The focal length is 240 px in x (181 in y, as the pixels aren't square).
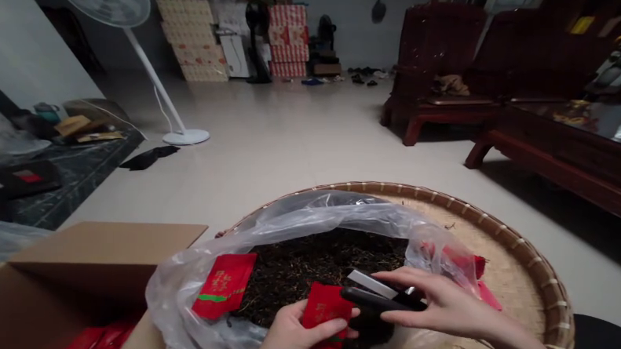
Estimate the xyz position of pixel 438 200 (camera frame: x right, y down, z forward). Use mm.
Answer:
(369, 100, 663)

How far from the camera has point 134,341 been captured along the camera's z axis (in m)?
0.356

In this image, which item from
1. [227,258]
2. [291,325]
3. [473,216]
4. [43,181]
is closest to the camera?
[291,325]

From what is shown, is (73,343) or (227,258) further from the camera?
(73,343)

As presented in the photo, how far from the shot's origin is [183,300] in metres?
0.346

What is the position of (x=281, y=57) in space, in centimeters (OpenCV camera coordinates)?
(-40.0, -229.8, 437.0)

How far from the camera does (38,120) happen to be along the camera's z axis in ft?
5.879

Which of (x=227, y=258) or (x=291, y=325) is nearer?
(x=291, y=325)

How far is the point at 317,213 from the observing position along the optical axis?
41.9cm

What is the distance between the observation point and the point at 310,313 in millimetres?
253

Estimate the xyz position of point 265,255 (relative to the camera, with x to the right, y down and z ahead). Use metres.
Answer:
(-0.081, 0.197, 0.425)

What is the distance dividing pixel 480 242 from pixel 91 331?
44.71 inches

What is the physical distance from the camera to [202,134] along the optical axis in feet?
7.109

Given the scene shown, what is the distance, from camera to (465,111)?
193.2 centimetres

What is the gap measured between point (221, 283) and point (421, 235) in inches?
14.61

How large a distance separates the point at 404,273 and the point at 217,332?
0.953ft

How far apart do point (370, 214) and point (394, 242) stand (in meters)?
0.085

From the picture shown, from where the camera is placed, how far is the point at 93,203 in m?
1.482

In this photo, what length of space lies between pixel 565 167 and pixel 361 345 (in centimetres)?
149.4

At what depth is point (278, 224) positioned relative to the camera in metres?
0.399

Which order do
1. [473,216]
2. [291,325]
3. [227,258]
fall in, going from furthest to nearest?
[473,216] > [227,258] > [291,325]

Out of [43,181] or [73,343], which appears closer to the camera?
[73,343]

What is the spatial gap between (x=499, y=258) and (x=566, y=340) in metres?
0.233
